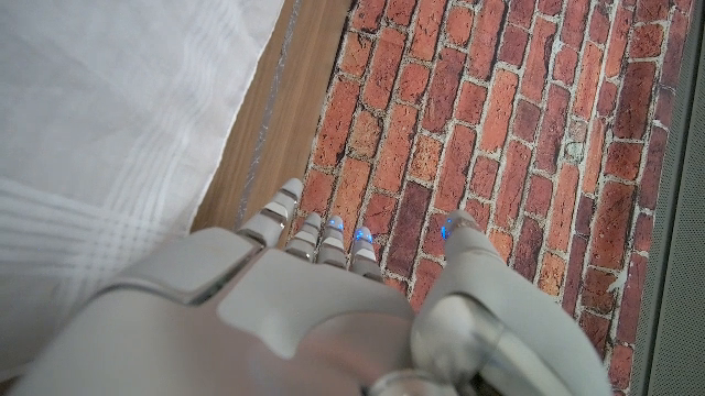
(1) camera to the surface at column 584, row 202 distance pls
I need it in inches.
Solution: Estimated at 23.1 in.
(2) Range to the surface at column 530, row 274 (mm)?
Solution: 543 mm or so.
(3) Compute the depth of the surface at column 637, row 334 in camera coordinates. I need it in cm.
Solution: 54.6 cm.
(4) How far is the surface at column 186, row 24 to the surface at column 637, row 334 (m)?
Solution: Best guess: 0.899 m.
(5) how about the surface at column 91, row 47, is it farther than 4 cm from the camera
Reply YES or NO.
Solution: YES
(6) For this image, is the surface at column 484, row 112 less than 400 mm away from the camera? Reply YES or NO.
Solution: NO
